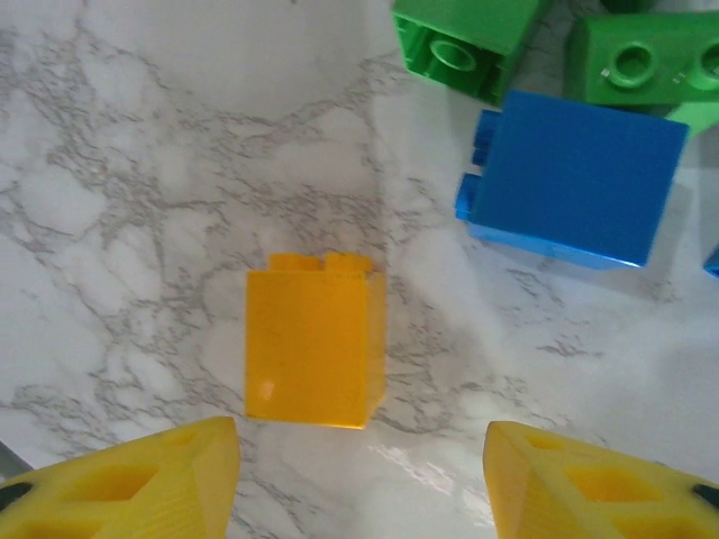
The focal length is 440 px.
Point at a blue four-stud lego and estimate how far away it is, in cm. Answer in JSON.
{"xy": [573, 188], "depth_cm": 9.6}
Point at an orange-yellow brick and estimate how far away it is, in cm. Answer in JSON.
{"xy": [316, 314], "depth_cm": 11.0}
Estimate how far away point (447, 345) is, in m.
0.13
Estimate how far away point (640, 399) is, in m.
0.12
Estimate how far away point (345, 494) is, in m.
0.14
